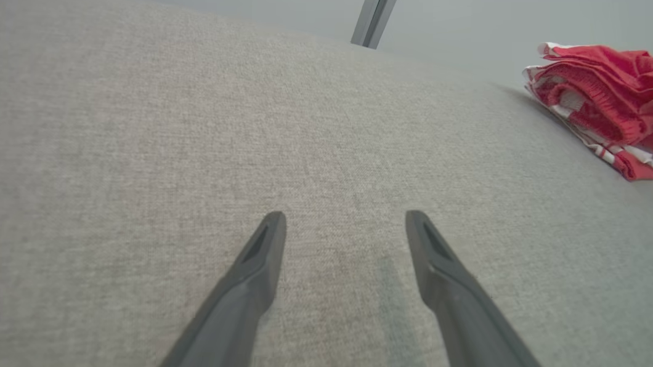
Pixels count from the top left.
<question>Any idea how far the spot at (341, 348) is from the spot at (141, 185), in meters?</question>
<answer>0.089 m</answer>
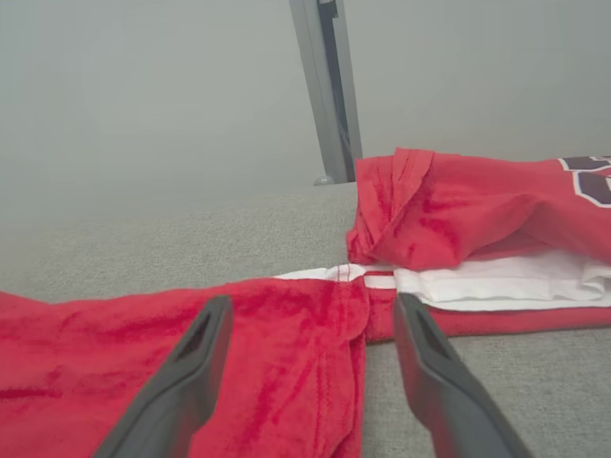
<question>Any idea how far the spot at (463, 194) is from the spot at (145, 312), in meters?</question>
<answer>0.198 m</answer>
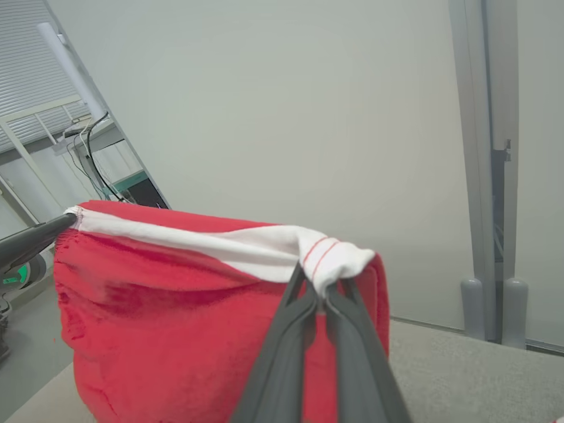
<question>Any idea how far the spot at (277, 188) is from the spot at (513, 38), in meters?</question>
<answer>0.520 m</answer>
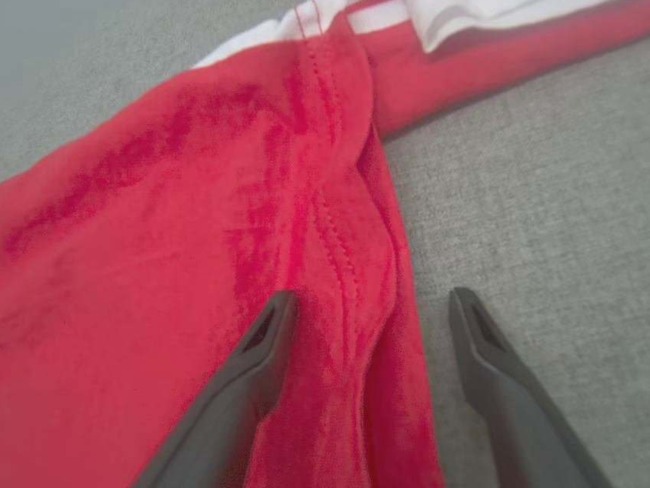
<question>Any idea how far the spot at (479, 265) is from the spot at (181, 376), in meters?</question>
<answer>0.088 m</answer>
